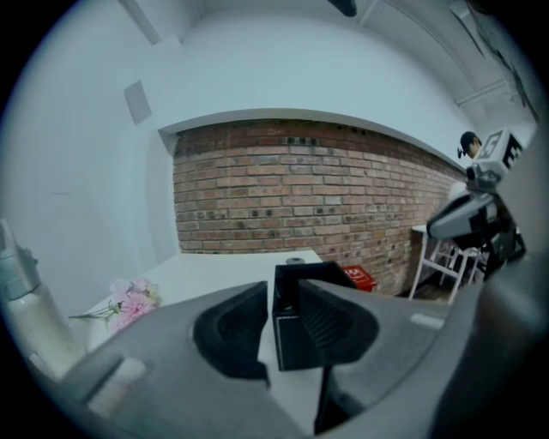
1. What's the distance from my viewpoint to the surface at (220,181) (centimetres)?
65.5 centimetres
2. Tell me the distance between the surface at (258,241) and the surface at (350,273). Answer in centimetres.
56.4 centimetres
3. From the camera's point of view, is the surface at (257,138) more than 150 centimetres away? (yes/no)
No
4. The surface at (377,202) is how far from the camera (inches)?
28.6 inches
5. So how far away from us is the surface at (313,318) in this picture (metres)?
0.076 metres
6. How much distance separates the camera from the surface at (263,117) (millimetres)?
576 millimetres
